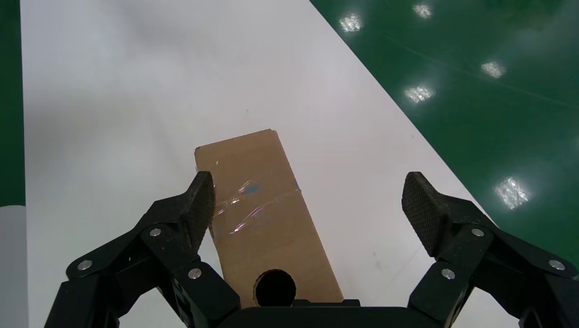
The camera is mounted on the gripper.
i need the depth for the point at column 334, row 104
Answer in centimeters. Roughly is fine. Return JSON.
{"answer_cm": 47}
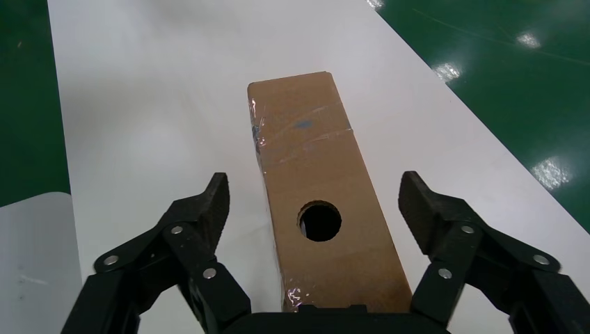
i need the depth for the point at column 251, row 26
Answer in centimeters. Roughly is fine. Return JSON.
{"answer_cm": 53}
